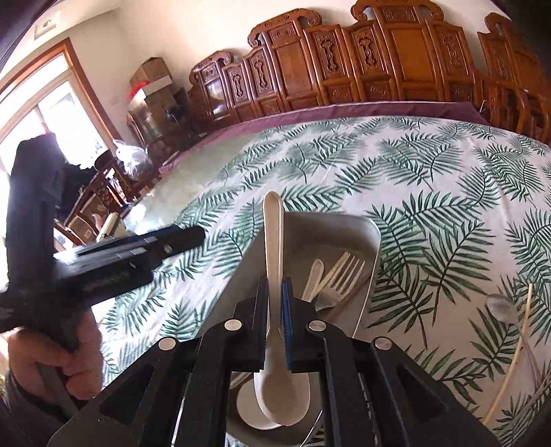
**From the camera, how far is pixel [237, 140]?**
Roughly 685 millimeters.

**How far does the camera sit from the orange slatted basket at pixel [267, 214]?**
I can't spot any orange slatted basket.

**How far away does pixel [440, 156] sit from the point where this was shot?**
Roughly 268 millimeters.

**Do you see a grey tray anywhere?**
Yep.

